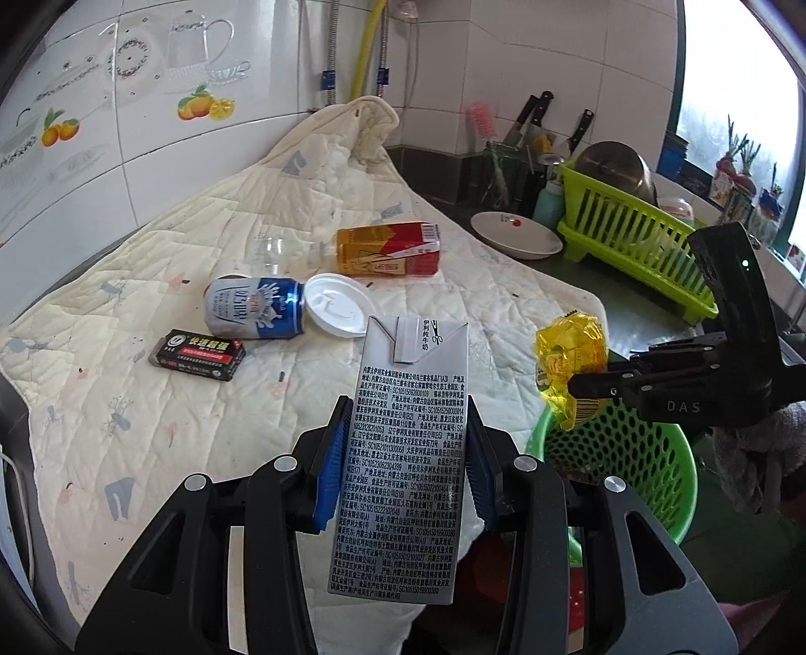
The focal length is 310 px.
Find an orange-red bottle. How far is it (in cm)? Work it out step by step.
Pixel: (388, 249)
Opposite edges: (336, 250), (440, 248)
Span in pixels = sqrt((440 - 336)^2 + (250 - 248)^2) = 104 px
Actual span ≈ 13.5 cm
Distance from the camera = focal length * actual span / span in pixels = 310 * 13.5 / 104 = 40.2 cm
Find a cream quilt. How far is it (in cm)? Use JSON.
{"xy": [201, 403], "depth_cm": 25.7}
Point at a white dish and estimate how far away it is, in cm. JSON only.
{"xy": [513, 234], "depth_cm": 59.2}
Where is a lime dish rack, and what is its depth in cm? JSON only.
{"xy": [634, 236], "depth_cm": 43.8}
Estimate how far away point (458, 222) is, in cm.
63.1
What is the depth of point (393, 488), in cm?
8.9
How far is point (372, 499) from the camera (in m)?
0.09
